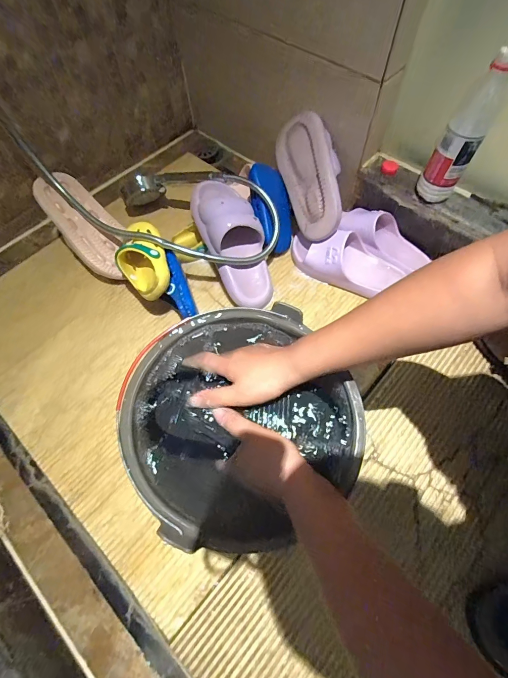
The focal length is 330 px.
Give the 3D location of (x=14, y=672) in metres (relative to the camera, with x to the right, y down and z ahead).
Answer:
(-0.253, 0.351, 0.351)

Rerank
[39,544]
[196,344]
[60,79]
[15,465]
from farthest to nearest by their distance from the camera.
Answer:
[60,79] → [15,465] → [39,544] → [196,344]

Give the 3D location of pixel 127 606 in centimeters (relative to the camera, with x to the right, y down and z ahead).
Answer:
(-17.5, 36.9, 46.0)

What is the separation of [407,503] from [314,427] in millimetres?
223

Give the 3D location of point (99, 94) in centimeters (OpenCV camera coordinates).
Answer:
(-33.2, -52.5, 71.5)

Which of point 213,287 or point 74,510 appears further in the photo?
point 213,287

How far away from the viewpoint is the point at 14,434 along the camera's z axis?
0.56 metres

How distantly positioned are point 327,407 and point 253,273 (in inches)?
13.20

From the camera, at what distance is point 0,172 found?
67.0 cm

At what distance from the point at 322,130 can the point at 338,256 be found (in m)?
0.25

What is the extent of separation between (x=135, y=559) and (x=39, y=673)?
0.14m

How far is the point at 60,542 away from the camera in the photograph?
49.1 centimetres

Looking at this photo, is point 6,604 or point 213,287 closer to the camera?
point 6,604

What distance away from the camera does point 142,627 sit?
0.45 m

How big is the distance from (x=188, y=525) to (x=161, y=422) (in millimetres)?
116

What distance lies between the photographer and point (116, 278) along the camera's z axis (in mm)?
667

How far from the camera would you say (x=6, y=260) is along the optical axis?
750mm

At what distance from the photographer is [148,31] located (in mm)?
712

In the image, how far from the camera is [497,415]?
536 mm

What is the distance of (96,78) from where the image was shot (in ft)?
2.27

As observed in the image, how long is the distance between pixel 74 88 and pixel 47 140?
117 mm

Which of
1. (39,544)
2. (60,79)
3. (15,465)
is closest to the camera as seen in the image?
(39,544)

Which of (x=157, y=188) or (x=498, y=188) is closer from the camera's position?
(x=498, y=188)
